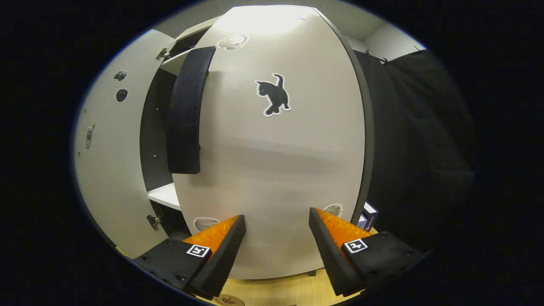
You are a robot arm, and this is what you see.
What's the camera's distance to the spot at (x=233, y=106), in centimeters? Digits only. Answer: 12.9
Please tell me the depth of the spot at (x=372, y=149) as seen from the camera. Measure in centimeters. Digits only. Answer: 16.4
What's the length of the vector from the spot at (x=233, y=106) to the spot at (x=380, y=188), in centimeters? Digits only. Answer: 92.1
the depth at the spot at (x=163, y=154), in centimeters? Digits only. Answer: 33.4
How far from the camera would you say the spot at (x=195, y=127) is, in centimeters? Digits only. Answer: 10.1
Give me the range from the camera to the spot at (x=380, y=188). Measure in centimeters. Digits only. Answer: 63.4
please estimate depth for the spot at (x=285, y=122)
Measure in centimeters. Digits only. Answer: 13.9
